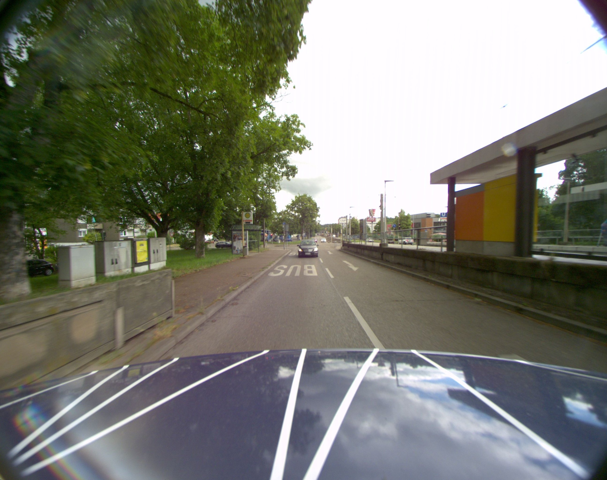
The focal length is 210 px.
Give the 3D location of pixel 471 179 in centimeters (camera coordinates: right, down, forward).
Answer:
(503, -190, 642)

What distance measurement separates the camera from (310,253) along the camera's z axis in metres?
19.4

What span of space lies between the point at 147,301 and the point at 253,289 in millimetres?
4252

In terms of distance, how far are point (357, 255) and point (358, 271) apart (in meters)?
8.06

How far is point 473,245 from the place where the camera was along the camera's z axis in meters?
6.06

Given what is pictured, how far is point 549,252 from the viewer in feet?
38.8

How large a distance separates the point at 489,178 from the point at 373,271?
19.6ft

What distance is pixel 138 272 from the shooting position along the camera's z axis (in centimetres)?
846

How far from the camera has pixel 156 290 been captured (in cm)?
364

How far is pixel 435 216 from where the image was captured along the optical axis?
7045 centimetres

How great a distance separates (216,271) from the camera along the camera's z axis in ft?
34.6

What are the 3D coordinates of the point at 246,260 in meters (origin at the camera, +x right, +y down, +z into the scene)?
(-4.29, 1.32, 15.77)

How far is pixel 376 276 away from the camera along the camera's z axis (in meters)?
9.27

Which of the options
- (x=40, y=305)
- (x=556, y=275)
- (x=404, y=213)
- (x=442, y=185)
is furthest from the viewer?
(x=404, y=213)

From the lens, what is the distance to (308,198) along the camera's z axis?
62110 millimetres

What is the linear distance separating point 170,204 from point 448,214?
13.5 meters

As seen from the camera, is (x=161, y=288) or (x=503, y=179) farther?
(x=503, y=179)

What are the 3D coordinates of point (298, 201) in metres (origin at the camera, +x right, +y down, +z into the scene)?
(-1.93, -12.09, 63.08)

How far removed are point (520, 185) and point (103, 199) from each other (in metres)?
13.6

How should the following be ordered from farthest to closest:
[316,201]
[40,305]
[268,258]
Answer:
[316,201], [268,258], [40,305]

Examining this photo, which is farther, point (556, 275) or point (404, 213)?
point (404, 213)

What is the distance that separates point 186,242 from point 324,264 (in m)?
27.6

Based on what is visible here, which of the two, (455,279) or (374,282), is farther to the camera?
(374,282)
